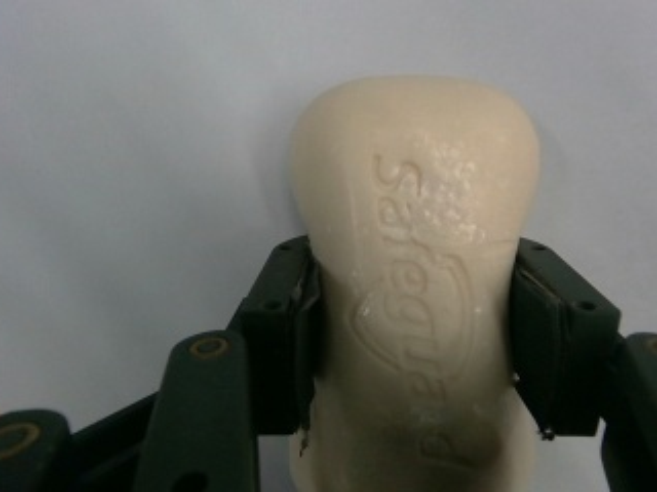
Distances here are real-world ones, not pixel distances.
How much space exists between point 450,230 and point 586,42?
74 mm

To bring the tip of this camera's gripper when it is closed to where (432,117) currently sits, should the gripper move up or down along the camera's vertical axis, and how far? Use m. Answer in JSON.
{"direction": "up", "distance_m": 0.032}

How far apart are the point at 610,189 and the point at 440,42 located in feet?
0.194

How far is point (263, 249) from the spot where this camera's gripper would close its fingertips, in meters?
0.038

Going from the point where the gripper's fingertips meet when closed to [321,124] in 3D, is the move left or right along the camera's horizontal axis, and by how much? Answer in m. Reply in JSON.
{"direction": "left", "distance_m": 0.021}

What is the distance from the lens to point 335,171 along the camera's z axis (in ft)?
0.263

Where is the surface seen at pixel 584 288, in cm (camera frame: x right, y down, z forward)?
(4.4, 0.7, 7.3)

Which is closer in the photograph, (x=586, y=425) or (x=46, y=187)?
(x=586, y=425)

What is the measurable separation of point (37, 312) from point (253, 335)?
0.080 meters

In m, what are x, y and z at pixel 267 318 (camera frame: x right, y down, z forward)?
(-0.009, 0.012, 0.072)

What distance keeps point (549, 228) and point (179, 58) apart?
0.344ft

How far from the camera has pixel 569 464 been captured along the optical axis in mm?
114

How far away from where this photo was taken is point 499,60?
11.1 cm

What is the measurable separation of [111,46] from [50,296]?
0.066 m

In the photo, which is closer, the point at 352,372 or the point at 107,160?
the point at 352,372

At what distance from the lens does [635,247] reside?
111 mm

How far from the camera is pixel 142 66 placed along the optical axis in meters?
0.117

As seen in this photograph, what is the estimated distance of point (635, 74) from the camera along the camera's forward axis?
10.8cm

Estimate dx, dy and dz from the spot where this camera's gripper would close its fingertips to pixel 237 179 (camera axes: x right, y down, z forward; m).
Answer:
(-0.043, -0.026, 0.007)

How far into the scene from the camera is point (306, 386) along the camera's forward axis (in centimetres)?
8.1

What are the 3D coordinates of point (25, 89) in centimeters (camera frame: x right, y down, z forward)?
(-7.6, -3.9, 11.9)

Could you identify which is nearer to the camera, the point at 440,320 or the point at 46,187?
the point at 440,320

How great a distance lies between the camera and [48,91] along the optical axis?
0.389ft

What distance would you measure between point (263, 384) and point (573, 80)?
10.5 centimetres

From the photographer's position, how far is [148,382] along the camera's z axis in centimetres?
12.2
